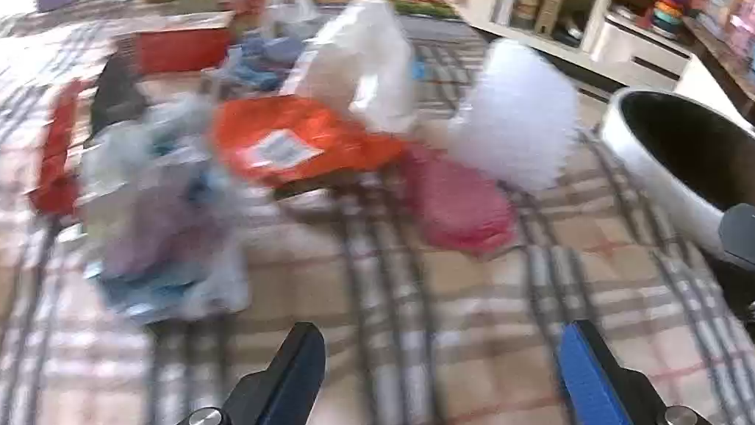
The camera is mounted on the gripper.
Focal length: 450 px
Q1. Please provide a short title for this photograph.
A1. Assorted Items on Checked Cloth

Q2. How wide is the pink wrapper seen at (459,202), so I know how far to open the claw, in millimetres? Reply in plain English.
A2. The width of the pink wrapper seen at (459,202) is 57 millimeters.

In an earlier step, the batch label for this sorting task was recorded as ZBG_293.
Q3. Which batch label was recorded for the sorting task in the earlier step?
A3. The recorded batch label was ZBG_293.

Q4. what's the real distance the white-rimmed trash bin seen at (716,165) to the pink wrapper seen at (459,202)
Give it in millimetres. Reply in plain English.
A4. The estimated distance from the pink wrapper seen at (459,202) to the white-rimmed trash bin seen at (716,165) is 320 millimeters.

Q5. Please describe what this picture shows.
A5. A gripper is positioned over a plaid cloth on which crumpled wrappers, plastic packaging and other small items are scattered, with a round container with a dark interior at the right.

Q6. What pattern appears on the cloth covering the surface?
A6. The cloth has a plaid pattern of dark, white and reddish stripes on a beige ground.

